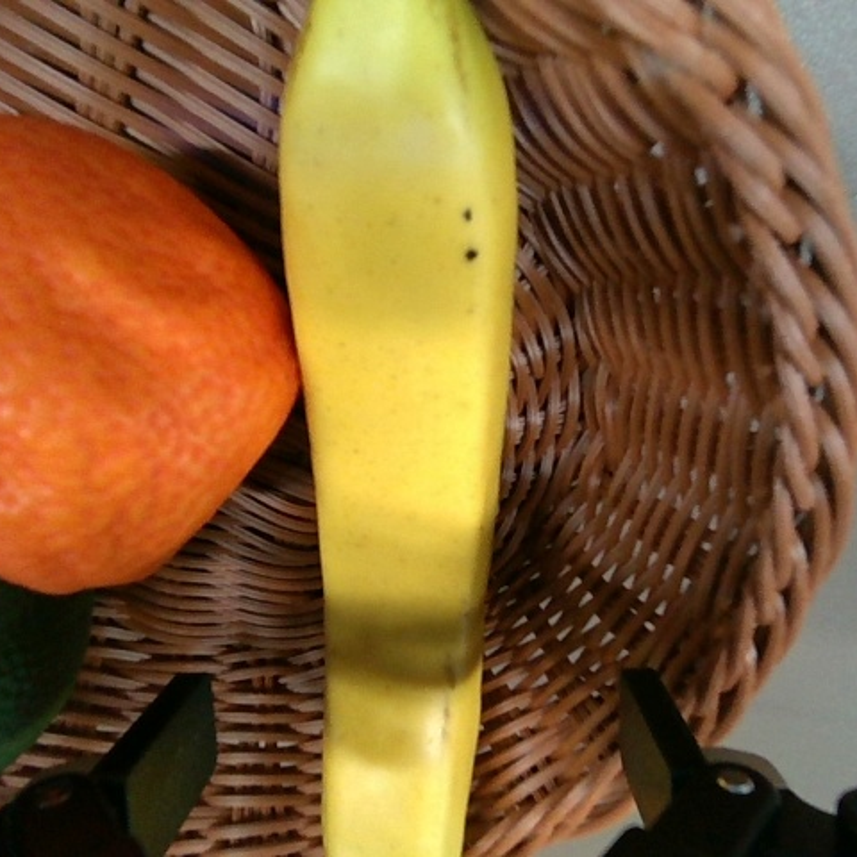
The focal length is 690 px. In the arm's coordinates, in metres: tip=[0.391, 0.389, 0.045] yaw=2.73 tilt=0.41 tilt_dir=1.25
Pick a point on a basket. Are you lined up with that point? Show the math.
Basket: pixel (673, 449)
Spot straight below the gripper: (417, 682)
Offset right in the image ~ 0.056 m
Offset up in the image ~ 0.059 m
Image right, in the arm's axes = (cos(yaw), sin(yaw)) = (cos(2.73), sin(2.73)) = (-0.916, 0.400)
Image up, in the arm's axes = (-sin(yaw), cos(yaw)) = (-0.400, -0.916)
Move = offset right * image right + offset up * image up = 0.056 * (-0.916, 0.400) + 0.059 * (-0.400, -0.916) = (-0.075, -0.032) m
Target = tip + move = (0.391, 0.389) + (-0.075, -0.032) = (0.316, 0.357) m
Length of the move = sqrt((-0.075)**2 + (-0.032)**2) = 0.082 m
Lined up (within 0.02 m)? 0.082 >= 0.02, so no
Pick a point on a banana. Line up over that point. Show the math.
Banana: pixel (397, 411)
Spot straight below the gripper: (417, 682)
Offset right in the image ~ 0.000 m
Offset up in the image ~ 0.080 m
Image right, in the arm's axes = (cos(yaw), sin(yaw)) = (cos(2.73), sin(2.73)) = (-0.916, 0.400)
Image up, in the arm's axes = (-sin(yaw), cos(yaw)) = (-0.400, -0.916)
Move = offset right * image right + offset up * image up = 0.000 * (-0.916, 0.400) + 0.080 * (-0.400, -0.916) = (-0.032, -0.073) m
Target = tip + move = (0.391, 0.389) + (-0.032, -0.073) = (0.359, 0.316) m
Length of the move = sqrt((-0.032)**2 + (-0.073)**2) = 0.080 m
Lined up before moving (within 0.02 m)? 0.080 >= 0.02, so no
